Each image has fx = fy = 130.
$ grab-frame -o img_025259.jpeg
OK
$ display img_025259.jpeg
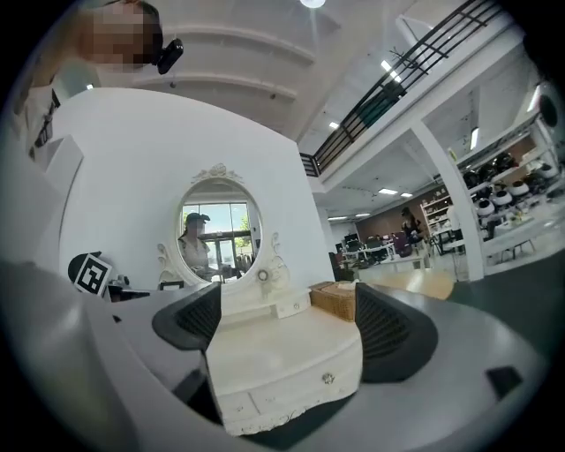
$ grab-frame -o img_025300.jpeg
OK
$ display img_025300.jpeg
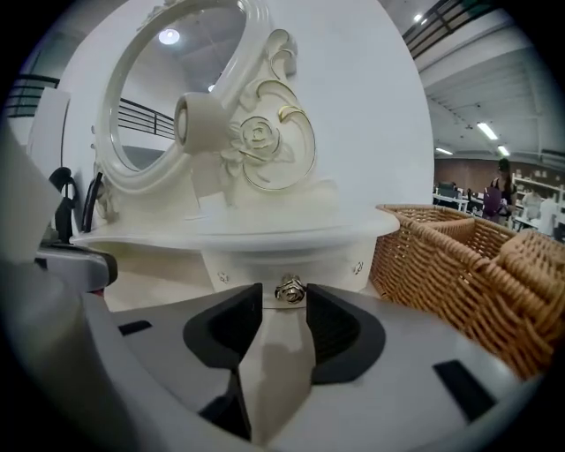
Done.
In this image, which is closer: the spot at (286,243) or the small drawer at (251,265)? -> Should be the spot at (286,243).
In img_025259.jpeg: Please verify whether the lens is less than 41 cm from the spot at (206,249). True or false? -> false
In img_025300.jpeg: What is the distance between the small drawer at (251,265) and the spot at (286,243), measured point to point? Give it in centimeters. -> Around 5.4 cm, point to point.
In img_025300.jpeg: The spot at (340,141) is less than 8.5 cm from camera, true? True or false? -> false
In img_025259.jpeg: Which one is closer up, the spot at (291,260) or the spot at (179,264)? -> The spot at (179,264) is nearer the lens.
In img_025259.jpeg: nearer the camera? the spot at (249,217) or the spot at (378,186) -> The spot at (249,217) is nearer the lens.
